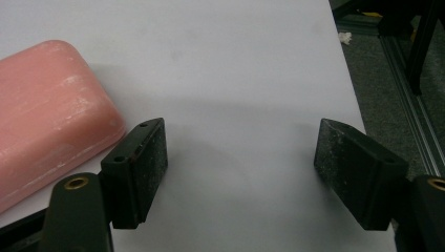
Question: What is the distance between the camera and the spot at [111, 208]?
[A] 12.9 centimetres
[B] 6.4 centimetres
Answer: B

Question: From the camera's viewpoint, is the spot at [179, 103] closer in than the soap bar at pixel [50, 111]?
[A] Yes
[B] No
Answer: B

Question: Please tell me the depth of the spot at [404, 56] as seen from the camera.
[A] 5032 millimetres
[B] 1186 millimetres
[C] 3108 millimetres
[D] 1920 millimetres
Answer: B

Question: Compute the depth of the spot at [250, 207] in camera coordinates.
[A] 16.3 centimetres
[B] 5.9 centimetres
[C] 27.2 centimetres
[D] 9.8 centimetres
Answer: D

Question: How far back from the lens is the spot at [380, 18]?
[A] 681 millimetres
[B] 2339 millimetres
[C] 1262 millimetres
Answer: C

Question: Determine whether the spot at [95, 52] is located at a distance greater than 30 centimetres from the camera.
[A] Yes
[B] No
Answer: B

